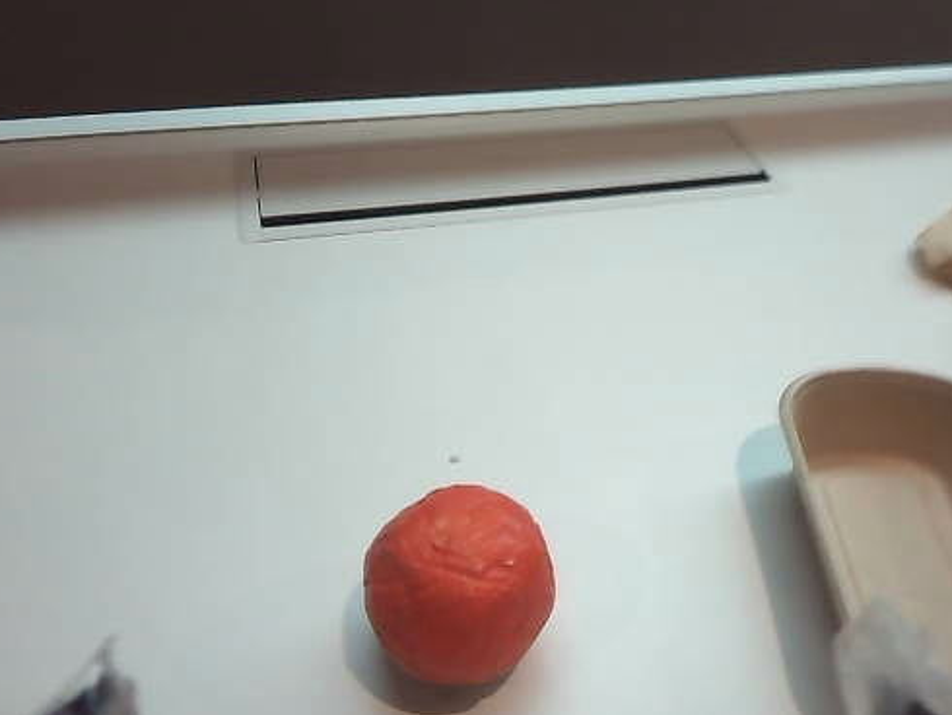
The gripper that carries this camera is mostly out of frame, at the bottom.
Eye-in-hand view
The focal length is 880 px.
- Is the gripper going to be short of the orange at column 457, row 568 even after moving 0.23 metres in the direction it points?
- Nope.
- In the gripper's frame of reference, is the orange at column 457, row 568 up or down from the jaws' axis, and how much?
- Down: 0.138 metres.
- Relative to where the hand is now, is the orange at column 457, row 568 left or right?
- Left.
